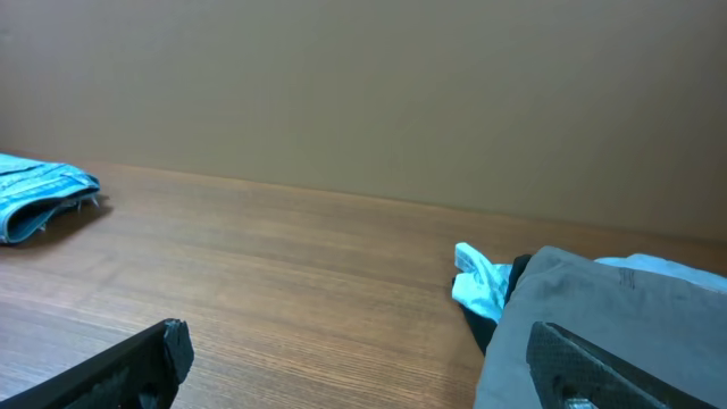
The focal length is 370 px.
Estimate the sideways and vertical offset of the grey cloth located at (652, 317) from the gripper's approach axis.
Right by 0.274 m, down by 0.169 m.
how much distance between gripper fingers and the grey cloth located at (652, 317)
0.378 m.
